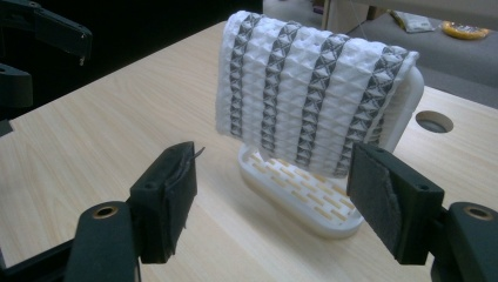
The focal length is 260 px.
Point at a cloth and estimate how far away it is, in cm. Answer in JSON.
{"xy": [310, 80], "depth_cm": 17.6}
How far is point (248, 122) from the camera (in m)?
0.238
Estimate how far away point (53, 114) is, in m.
0.457
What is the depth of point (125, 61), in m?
1.169
